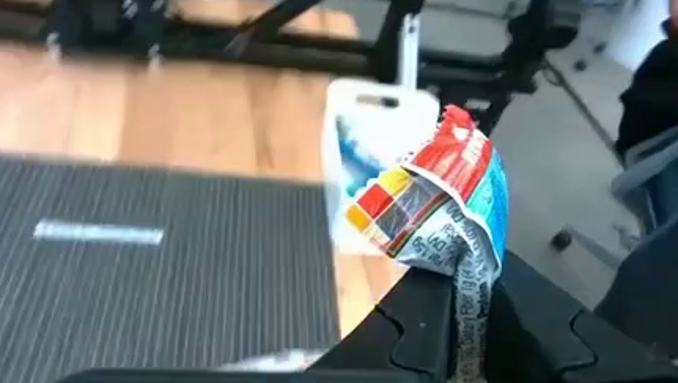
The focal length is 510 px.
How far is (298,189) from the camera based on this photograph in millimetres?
583

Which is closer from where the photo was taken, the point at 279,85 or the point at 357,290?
the point at 357,290

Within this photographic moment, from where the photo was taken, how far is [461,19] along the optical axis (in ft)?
8.337

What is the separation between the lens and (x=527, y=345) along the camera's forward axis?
6.2cm

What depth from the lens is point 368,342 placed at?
64 mm

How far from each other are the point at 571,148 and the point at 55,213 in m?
2.026

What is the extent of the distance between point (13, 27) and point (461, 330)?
711mm

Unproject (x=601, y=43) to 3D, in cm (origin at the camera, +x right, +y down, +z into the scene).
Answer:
(152.1, -85.7, 276.7)

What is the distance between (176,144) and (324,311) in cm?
25.3

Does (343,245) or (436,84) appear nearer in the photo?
(343,245)

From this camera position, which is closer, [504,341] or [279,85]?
[504,341]

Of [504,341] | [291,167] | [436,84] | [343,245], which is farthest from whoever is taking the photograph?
[436,84]

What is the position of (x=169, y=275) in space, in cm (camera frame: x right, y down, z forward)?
(-15.0, 7.4, 47.7)

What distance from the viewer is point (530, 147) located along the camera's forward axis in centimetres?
200.5

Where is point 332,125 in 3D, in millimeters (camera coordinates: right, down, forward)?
(-6, -77, 594)

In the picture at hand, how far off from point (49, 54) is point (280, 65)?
0.908 ft

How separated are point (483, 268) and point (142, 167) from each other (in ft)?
1.711

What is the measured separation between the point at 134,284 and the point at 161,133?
19.6 centimetres

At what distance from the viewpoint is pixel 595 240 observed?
1.717 meters

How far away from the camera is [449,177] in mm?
90

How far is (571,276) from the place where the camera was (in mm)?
1578

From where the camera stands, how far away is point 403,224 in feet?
0.297

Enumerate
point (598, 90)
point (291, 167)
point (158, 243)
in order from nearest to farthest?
point (158, 243), point (291, 167), point (598, 90)
